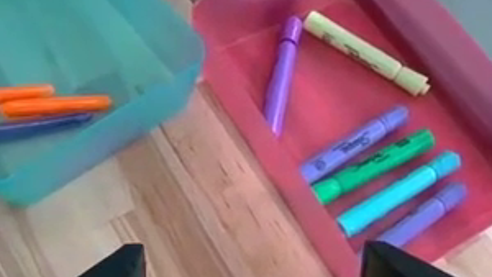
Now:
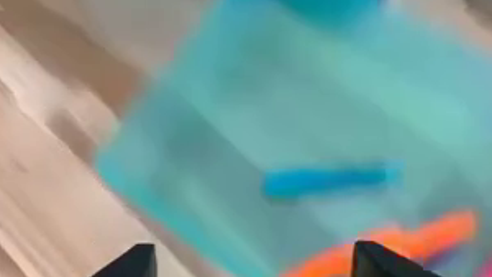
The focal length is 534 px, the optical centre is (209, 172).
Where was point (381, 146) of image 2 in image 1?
[73, 43]
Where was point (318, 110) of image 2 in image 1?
[43, 8]
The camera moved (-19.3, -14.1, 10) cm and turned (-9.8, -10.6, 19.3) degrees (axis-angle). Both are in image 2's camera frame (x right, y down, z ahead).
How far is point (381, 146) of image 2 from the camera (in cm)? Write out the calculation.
Match in image 1: (73, 43)
Lens distortion: small
With the camera's turn undone = (73, 43) rotated by (9.8, 10.6, -19.3) degrees = (118, -13)
Disparity in x = 118 - 381 = -263 px
Pixels from centre = 118 - 209 = -91 px
Depth = (focal length · move right - pixels from centre · move ahead) / disparity = (534 · (-19.3) - (-91) · 10) / (-263) = (-10306.2 - (-910)) / (-263) = -9396.2 / (-263) = 35.7 cm
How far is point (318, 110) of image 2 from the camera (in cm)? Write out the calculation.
Match in image 1: (43, 8)
Lens distortion: small
With the camera's turn undone = (43, 8) rotated by (9.8, 10.6, -19.3) degrees = (79, -36)
Disparity in x = 79 - 318 = -239 px
Pixels from centre = 79 - 209 = -130 px
Depth = (focal length · move right - pixels from centre · move ahead) / disparity = (534 · (-19.3) - (-130) · 10) / (-239) = (-10306.2 - (-1300)) / (-239) = -9006.2 / (-239) = 37.7 cm
